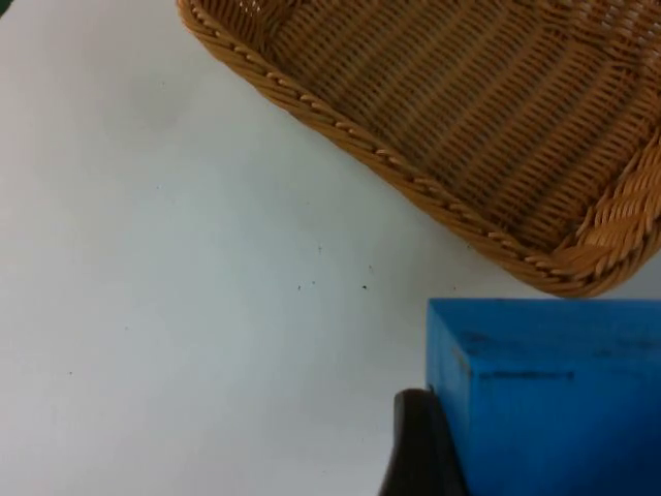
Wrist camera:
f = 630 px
How far back from the lens is the spot at pixel <580, 417> in centimetres?
=> 8.6 centimeters.
Under 79 centimeters from the camera, the spot at pixel <339, 106>?
=> Yes.
How much deeper does the spot at pixel <353, 468> sit in the image than the spot at pixel <606, 399> in centimetres?
=> 24.8 centimeters.
How far would I have to move to get from the spot at pixel <67, 121> to the spot at pixel <606, 399> in a straight line in centimetres?
=> 41.0 centimeters.
Please report the distance between the lens and the spot at pixel <444, 323>. I need it in centimetres.
=> 10.8 centimeters.
